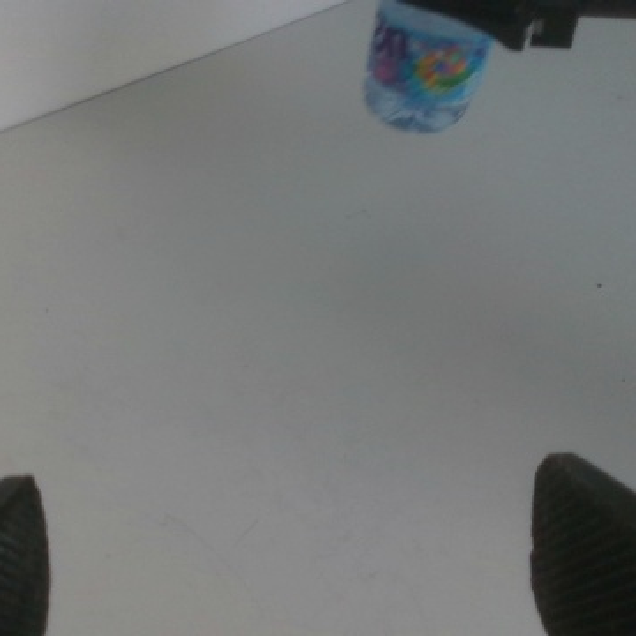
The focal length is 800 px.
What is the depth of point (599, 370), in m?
0.459
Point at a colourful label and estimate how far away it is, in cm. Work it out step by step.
Location: (426, 64)
Edges: (371, 50), (480, 75)
Size in pixels = sqrt((480 - 371)^2 + (75 - 50)^2) = 112 px
Actual size: about 5.9 cm
Distance from the camera = focal length * actual size / size in pixels = 800 * 5.9 / 112 = 42.1 cm
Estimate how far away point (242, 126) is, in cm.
60.8
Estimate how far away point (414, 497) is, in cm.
41.8
